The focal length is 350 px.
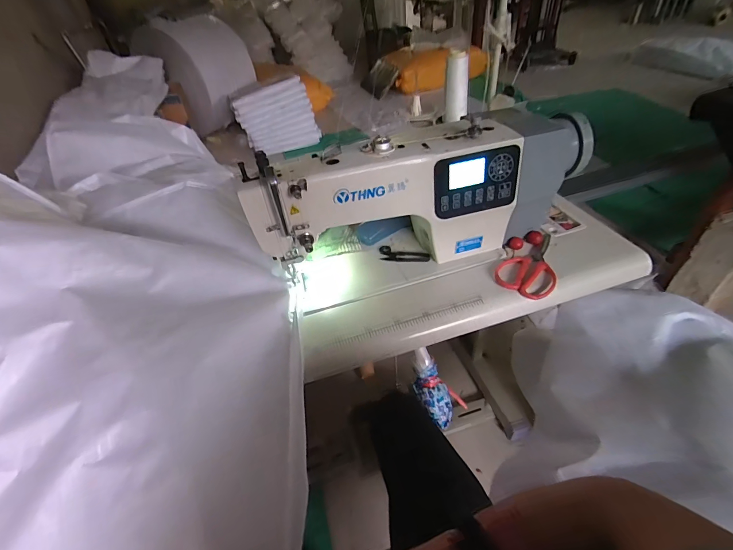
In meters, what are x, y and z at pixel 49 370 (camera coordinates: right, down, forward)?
(-0.444, 0.133, 0.490)

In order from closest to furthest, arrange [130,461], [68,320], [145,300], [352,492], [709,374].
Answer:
[130,461] → [68,320] → [145,300] → [709,374] → [352,492]

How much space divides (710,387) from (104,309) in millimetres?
1067

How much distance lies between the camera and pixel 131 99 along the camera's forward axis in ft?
6.855

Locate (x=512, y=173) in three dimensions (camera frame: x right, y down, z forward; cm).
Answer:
(24.9, -17.3, 59.4)

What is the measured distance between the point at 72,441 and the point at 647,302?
1.130m

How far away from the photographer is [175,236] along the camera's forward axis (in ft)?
2.513

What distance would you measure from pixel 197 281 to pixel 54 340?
0.690 feet

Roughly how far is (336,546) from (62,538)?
2.647 feet

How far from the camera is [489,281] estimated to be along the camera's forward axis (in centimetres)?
64.3

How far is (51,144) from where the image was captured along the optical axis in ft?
4.266

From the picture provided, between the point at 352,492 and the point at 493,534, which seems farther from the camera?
the point at 352,492

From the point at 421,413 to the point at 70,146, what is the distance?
1.557 m

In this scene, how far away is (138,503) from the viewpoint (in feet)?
1.375

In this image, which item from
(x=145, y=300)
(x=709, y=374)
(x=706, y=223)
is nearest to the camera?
(x=145, y=300)

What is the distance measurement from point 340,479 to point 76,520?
0.825 meters

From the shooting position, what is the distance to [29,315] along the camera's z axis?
50.1 centimetres

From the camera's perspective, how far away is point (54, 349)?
1.639 feet

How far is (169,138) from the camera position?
142.5 centimetres

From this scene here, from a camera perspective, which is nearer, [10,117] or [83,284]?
[83,284]

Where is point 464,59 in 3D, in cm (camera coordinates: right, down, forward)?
(24.8, -54.6, 88.5)

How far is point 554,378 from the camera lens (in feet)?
2.600
